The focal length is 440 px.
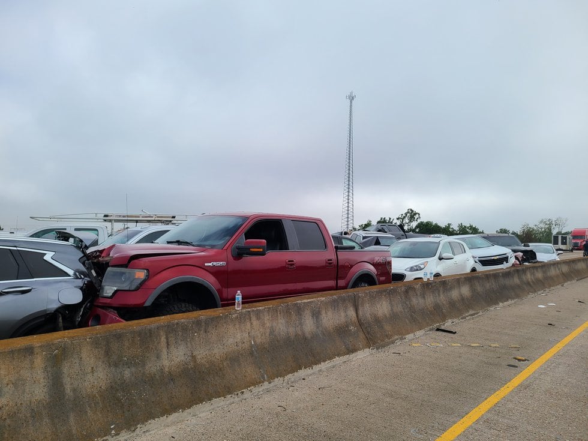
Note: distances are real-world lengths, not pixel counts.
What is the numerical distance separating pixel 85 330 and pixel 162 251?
1688 millimetres

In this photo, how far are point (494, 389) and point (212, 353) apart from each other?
9.87 feet

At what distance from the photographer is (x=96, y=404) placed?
11.0ft

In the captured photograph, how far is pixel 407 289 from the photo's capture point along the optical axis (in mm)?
7355

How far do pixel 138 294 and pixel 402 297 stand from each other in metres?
4.24

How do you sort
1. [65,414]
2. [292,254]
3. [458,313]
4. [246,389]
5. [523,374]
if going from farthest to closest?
1. [458,313]
2. [292,254]
3. [523,374]
4. [246,389]
5. [65,414]

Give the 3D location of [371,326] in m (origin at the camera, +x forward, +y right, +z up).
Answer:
(6.25, 1.10, -1.51)

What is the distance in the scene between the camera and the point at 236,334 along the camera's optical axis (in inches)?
179

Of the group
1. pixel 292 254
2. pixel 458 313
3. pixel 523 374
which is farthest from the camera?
pixel 458 313

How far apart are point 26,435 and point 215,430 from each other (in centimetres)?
136

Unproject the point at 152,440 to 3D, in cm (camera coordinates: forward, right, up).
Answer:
(342, -110, -170)

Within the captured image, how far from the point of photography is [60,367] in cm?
324

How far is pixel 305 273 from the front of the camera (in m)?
6.61

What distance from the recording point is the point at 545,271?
46.5ft

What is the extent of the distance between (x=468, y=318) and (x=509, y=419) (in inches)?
194

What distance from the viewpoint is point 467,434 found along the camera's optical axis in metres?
3.68

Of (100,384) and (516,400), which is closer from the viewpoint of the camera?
(100,384)

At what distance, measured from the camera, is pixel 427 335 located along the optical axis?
714cm

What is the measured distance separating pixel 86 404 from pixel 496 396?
3.85 metres

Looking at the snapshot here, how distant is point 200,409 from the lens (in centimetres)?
390

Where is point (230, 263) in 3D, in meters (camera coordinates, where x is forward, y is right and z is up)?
(5.59, -0.81, -0.55)

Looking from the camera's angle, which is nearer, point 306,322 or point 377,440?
point 377,440

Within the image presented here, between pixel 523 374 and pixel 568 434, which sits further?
pixel 523 374
